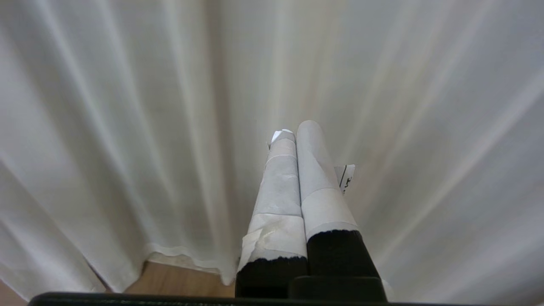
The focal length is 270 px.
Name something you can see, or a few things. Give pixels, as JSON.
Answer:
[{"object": "curtain hem", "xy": [179, 250]}]

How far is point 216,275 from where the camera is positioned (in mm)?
1017

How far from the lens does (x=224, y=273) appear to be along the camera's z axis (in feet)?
3.18
